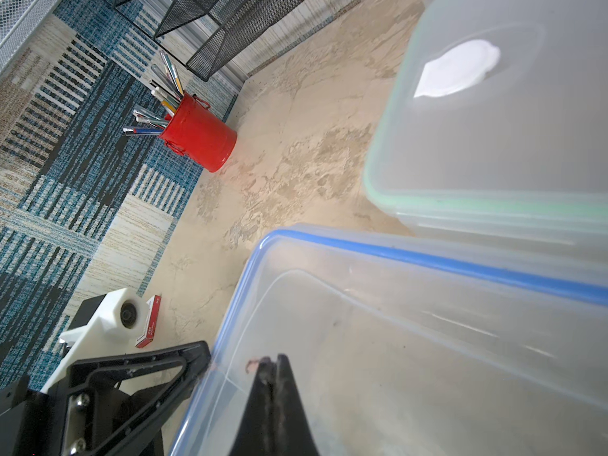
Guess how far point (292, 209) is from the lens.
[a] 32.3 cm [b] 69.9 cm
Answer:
[a]
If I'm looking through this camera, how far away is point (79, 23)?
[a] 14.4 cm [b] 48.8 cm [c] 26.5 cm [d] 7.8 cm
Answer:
[b]
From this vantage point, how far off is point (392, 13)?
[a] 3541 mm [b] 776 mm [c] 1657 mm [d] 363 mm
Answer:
[d]
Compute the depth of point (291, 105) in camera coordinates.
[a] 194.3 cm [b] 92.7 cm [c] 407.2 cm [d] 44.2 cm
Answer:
[d]
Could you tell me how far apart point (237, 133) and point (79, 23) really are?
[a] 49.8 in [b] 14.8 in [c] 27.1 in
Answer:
[b]
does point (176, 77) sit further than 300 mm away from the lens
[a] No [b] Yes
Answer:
[b]
